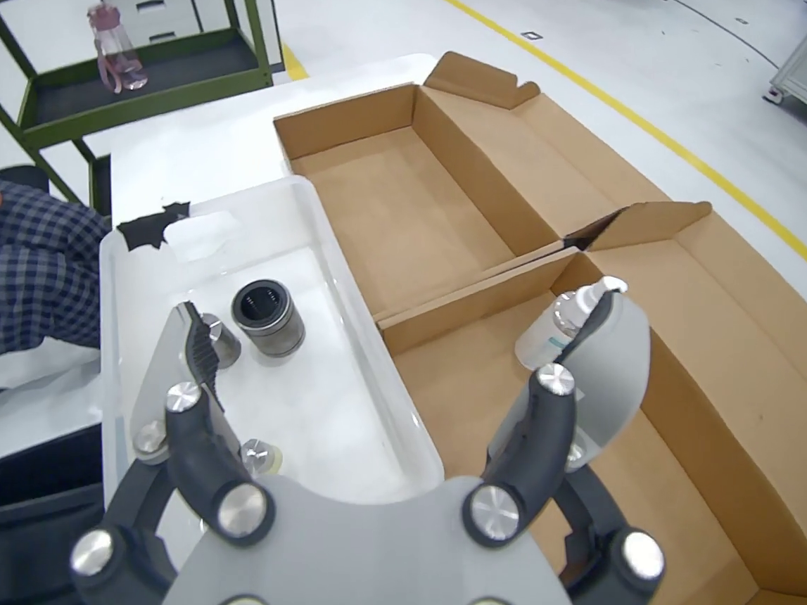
The physical width of the bottle located at (x=122, y=70) comes out to 0.09 meters.
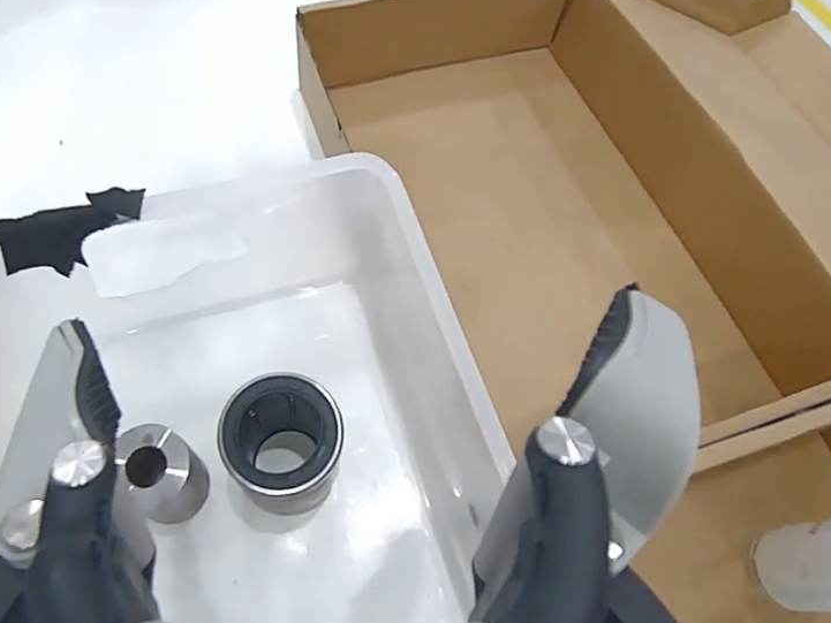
The physical width of the black cylindrical bearing comes out to 0.05 meters.
